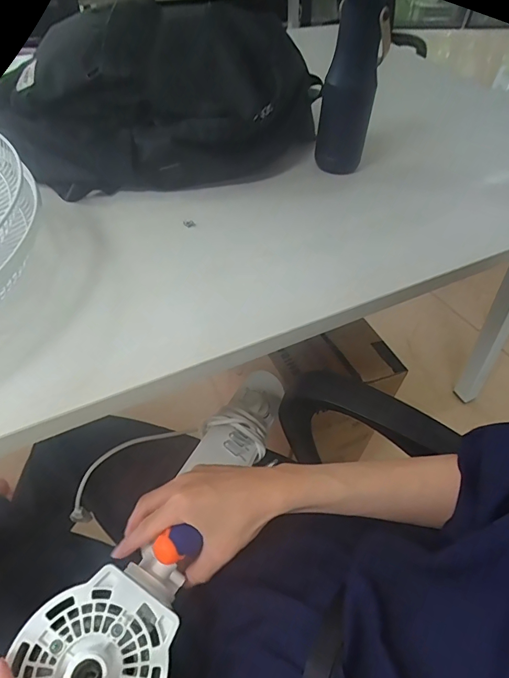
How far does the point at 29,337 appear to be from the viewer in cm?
41.4

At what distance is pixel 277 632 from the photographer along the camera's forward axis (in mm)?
353

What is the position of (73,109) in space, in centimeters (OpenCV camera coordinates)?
(-23.4, -29.7, 54.5)

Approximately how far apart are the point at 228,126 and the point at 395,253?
39.8 centimetres

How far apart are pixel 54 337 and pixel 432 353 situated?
4.224ft

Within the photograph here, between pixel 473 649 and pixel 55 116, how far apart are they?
0.699m

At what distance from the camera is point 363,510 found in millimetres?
405

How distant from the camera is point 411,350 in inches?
54.17

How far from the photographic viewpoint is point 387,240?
749 millimetres

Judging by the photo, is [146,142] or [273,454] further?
[273,454]

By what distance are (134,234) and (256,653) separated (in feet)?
1.494

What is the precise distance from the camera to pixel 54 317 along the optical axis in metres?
0.431

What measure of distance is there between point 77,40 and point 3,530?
65.5 cm

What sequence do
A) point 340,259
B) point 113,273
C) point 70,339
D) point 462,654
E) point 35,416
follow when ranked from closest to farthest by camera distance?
point 462,654 < point 35,416 < point 70,339 < point 113,273 < point 340,259

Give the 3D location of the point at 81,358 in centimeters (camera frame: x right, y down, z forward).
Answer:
(-16.3, 1.9, 39.5)

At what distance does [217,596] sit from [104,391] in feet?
0.720

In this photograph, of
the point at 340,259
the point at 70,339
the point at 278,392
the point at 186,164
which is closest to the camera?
the point at 70,339

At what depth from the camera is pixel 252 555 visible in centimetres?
41.0

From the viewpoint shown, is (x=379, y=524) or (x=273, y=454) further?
(x=273, y=454)

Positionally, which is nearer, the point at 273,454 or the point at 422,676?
the point at 422,676

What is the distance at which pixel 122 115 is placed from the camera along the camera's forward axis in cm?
54.3

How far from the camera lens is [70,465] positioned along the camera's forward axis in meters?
0.641

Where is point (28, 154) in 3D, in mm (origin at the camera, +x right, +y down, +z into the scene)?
(-302, -247, 564)
